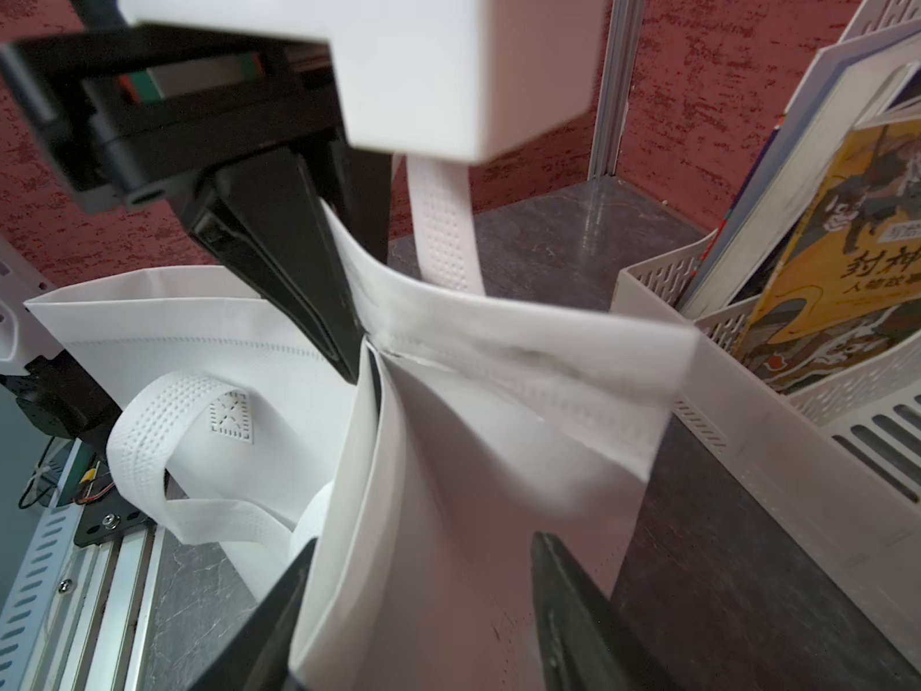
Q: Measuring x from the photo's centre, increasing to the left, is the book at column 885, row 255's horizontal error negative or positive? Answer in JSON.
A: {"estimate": "negative"}
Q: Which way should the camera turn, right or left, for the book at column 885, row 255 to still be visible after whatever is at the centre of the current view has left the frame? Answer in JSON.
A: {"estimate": "right"}
